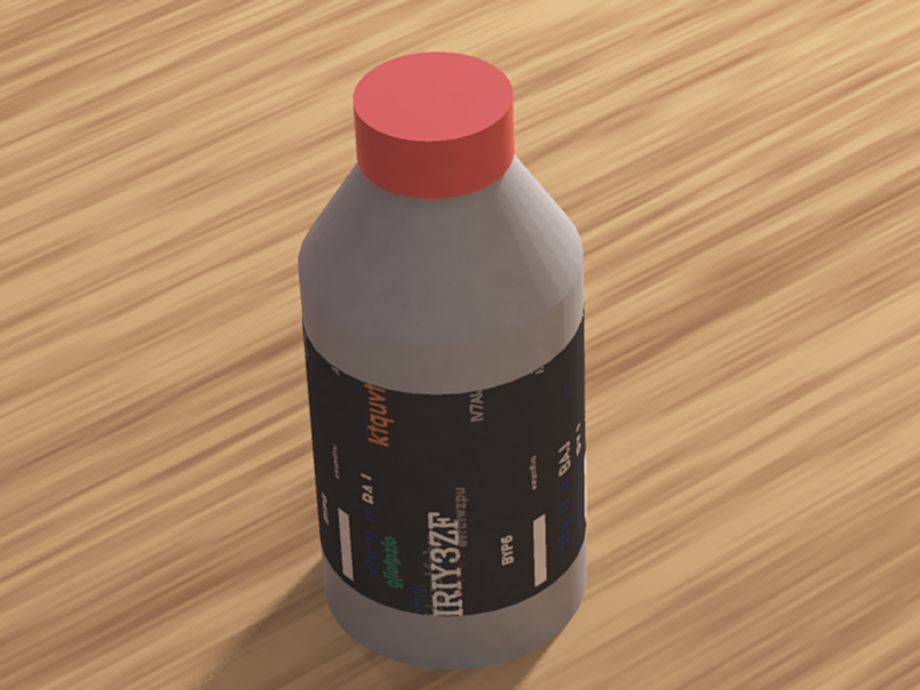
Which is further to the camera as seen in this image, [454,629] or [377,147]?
[454,629]

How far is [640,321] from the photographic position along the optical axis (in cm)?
72.2

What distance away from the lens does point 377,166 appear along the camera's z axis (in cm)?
57.7

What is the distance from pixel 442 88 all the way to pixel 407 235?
0.093ft

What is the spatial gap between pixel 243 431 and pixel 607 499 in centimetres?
8.5

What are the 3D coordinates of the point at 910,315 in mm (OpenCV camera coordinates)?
(105, -7, 720)

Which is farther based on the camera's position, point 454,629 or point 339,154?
point 339,154

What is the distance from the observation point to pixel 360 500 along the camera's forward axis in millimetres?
613

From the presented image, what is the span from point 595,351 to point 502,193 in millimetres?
136

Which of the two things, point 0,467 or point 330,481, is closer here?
point 330,481

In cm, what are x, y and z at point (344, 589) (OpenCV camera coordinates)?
(-2.4, 5.0, 63.5)

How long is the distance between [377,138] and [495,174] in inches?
0.94

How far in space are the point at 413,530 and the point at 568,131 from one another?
199 millimetres

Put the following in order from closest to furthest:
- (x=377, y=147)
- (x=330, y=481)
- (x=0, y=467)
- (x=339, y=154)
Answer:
(x=377, y=147)
(x=330, y=481)
(x=0, y=467)
(x=339, y=154)

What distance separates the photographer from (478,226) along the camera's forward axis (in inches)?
22.82

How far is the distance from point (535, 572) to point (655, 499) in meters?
0.057

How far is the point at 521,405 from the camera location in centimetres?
59.6

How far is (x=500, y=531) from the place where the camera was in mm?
613

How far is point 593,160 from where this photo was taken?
0.774 meters

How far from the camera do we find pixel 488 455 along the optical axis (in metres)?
0.599

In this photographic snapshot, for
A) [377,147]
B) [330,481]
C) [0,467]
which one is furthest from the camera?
[0,467]

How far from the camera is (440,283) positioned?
58.0 cm

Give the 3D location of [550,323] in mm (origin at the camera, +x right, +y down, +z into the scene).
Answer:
(17, -4, 590)
